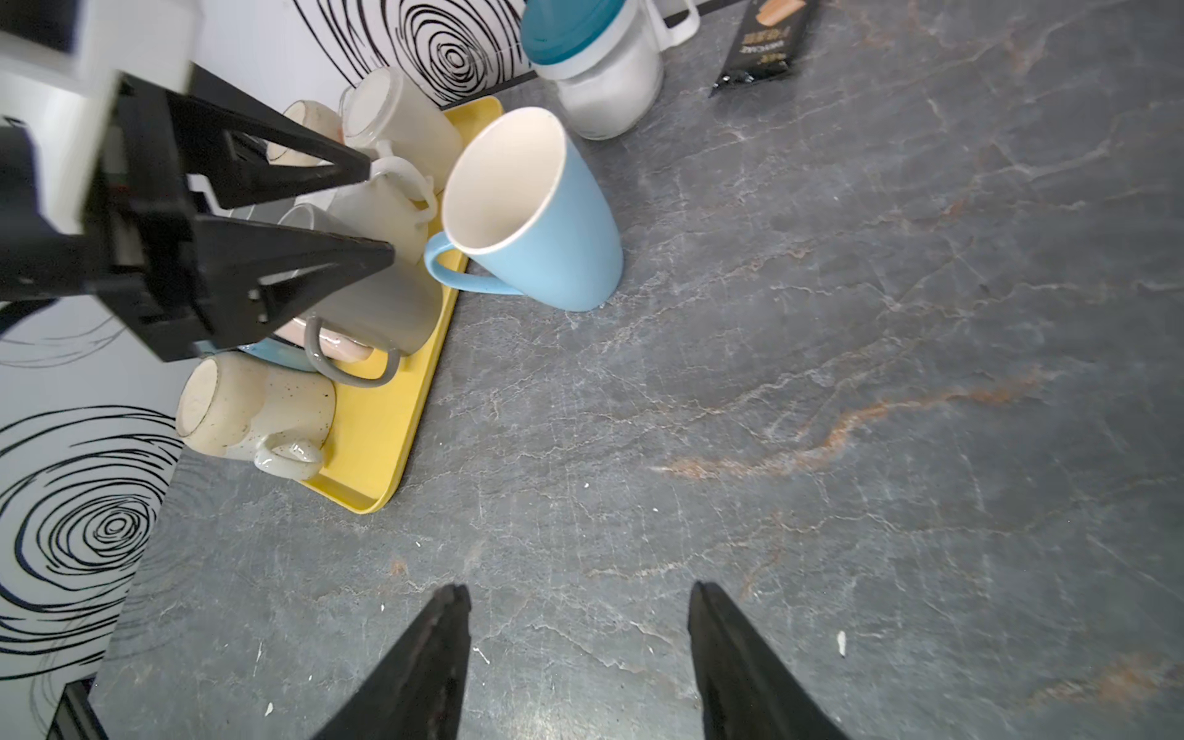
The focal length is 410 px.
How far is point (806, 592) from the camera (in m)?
0.193
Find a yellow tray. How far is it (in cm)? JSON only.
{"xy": [376, 420], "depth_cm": 37.7}
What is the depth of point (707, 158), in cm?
28.4
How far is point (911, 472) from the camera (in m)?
0.187
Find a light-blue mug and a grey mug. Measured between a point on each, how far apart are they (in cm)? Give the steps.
Light-blue mug: pixel (561, 235), depth ≈ 21.8 cm
Grey mug: pixel (384, 312), depth ≈ 33.4 cm
Gap in the image plane ≈ 14.9 cm
Depth gap = 33.4 − 21.8 = 11.6 cm
Distance = √(gap in the image plane² + depth gap²) = √(14.9² + 11.6²) = 18.9 cm
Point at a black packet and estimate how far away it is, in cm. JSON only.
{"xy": [783, 24], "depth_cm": 26.6}
